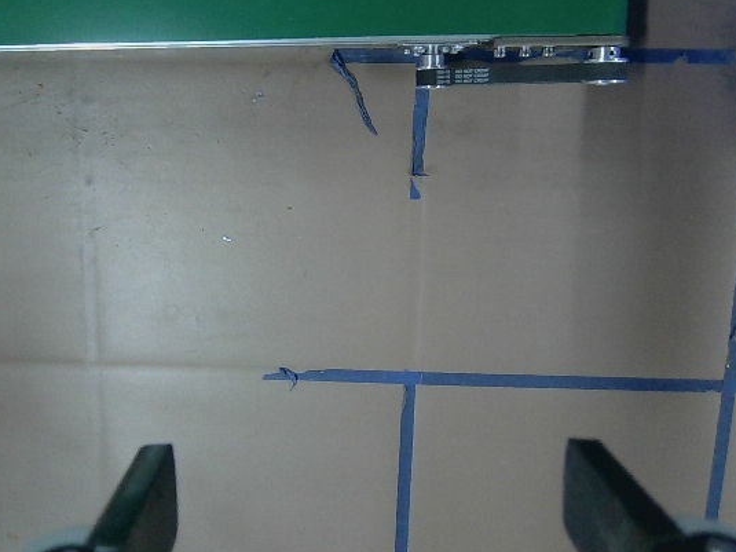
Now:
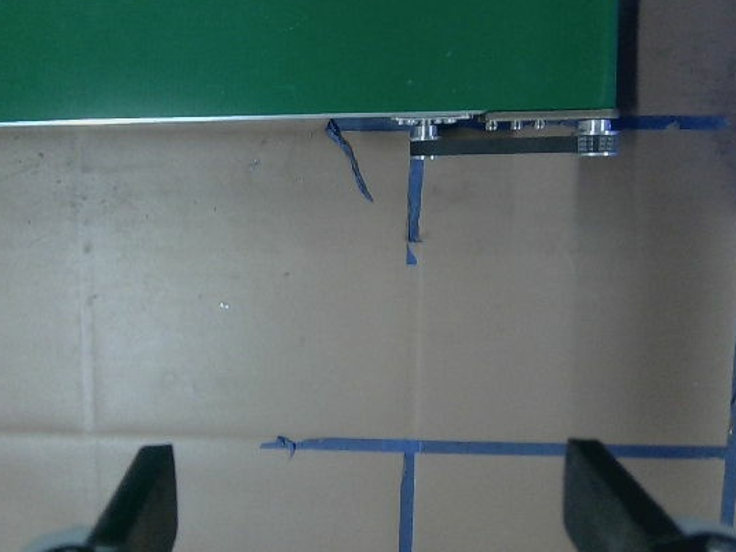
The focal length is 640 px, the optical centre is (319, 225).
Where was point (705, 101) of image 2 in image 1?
[714, 33]
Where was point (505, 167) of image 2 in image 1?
[511, 100]
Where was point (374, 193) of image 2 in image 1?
[378, 126]
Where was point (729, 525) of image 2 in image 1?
[722, 457]
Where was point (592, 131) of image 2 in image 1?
[601, 58]
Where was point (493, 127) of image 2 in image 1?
[501, 54]
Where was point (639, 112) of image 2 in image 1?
[648, 45]
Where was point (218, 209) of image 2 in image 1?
[220, 142]
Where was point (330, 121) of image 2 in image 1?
[335, 52]
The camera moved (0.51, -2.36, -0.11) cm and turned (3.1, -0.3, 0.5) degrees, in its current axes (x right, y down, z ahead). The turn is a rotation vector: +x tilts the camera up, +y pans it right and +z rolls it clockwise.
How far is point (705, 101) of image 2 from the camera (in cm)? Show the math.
Same point in image 1: (714, 33)
Lens distortion: small
With the camera's turn undone = (714, 33) rotated by (-3.1, 0.3, -0.5) degrees = (711, 66)
Disparity in y = 66 − 101 = -35 px
Pixels from centre = 66 − 225 = -159 px
Depth = (focal length × move down − pixels from centre × move ahead) / disparity = (640 × (-2.36) − (-159) × (-0.11)) / (-35) = (-1510.4 − 17.49) / (-35) = -1527.89 / (-35) = 43.7 cm
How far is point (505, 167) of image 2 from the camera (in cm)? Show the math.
Same point in image 1: (511, 100)
Lens distortion: small
With the camera's turn undone = (511, 100) rotated by (-3.1, 0.3, -0.5) degrees = (512, 134)
Disparity in y = 134 − 167 = -33 px
Pixels from centre = 134 − 225 = -91 px
Depth = (focal length × move down − pixels from centre × move ahead) / disparity = (640 × (-2.36) − (-91) × (-0.11)) / (-33) = (-1510.4 − 10.01) / (-33) = -1520.41 / (-33) = 46.1 cm
